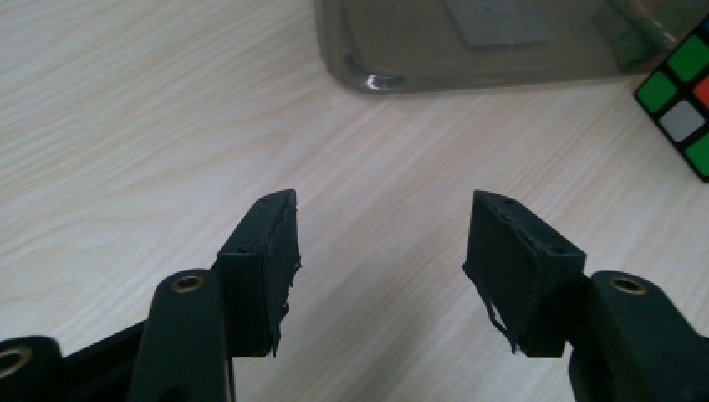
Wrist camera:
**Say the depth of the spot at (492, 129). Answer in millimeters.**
The distance from the camera to the spot at (492, 129) is 170 millimeters.

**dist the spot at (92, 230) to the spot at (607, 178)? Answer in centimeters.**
The vector from the spot at (92, 230) to the spot at (607, 178) has a length of 21.2 centimeters.

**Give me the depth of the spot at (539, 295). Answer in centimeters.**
In camera coordinates, the spot at (539, 295) has a depth of 7.1 centimeters.

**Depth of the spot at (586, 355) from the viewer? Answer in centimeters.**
In this image, the depth of the spot at (586, 355) is roughly 6.7 centimeters.

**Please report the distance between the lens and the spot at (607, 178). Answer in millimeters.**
The range from the camera to the spot at (607, 178) is 160 millimeters.

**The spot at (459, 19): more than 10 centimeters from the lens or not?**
Yes.

